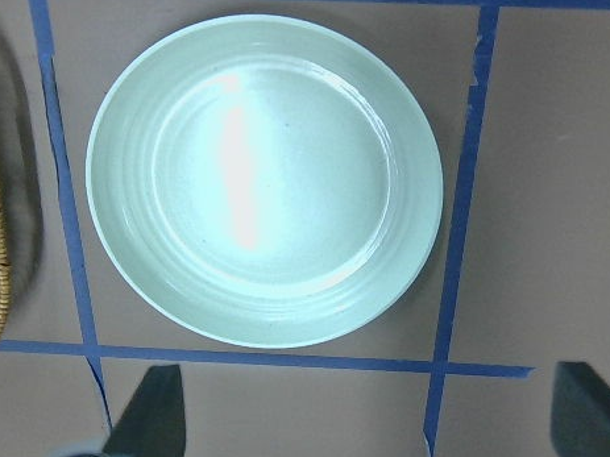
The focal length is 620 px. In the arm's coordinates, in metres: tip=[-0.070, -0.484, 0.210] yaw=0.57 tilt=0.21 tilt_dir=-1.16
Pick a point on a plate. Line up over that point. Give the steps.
Plate: pixel (264, 166)
Where the gripper would land: (362, 149)
Gap right in the picture: about -0.057 m
Gap up in the picture: about -0.011 m
Picture right, in the arm's axes = (cos(yaw), sin(yaw)) = (cos(0.57), sin(0.57)) = (0.842, 0.540)
Picture up, in the arm's axes = (-sin(yaw), cos(yaw)) = (-0.540, 0.842)
Move = gap right * picture right + gap up * picture up = -0.057 * (0.842, 0.540) + (-0.011) * (-0.540, 0.842) = (-0.042, -0.040) m
Target = tip + move = (-0.070, -0.484) + (-0.042, -0.040) = (-0.112, -0.524) m
Length of the move = sqrt((-0.042)^2 + (-0.040)^2) = 0.058 m
Lined up before the move (within 0.02 m)? 0.058 >= 0.02, so no
